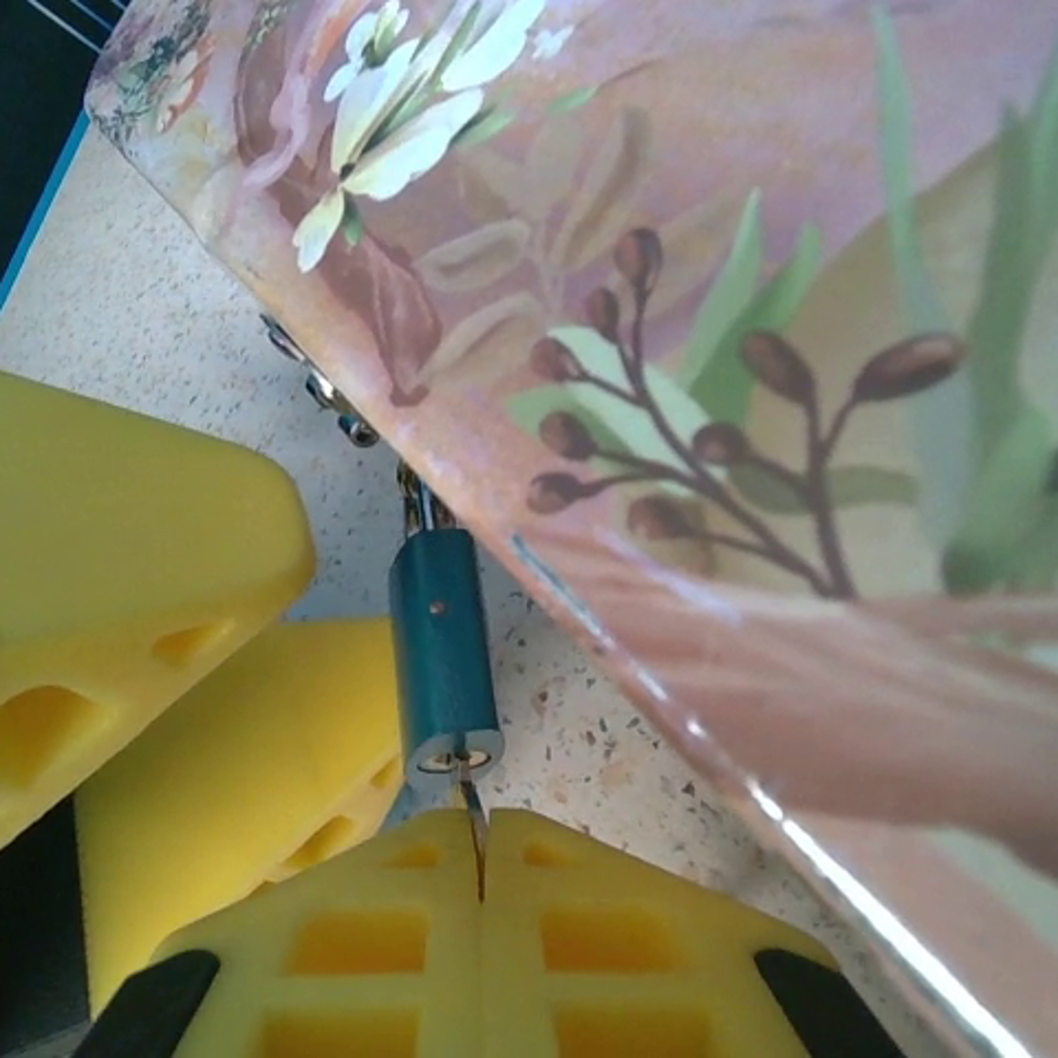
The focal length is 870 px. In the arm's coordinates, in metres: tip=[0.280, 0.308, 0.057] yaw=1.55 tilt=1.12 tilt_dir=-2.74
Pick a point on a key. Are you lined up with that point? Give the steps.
Key: at (474, 799)
Going straight down, the gripper lands at: (483, 858)
Error right in the image ≈ 0.002 m
Error up in the image ≈ 0.006 m
Image right, in the arm's axes = (cos(yaw), sin(yaw)) = (cos(1.55), sin(1.55)) = (0.021, 1.000)
Image up, in the arm's axes = (-sin(yaw), cos(yaw)) = (-1.000, 0.021)
Move = error right × image right + error up × image up = 0.002 × (0.021, 1.000) + 0.006 × (-1.000, 0.021) = (-0.006, 0.002) m
New position = tip + move = (0.280, 0.308) + (-0.006, 0.002) = (0.274, 0.310) m
Distance to move = √((-0.006)² + 0.002²) = 0.006 m
Lined up (within 0.02 m)? 0.006 < 0.02, so yes
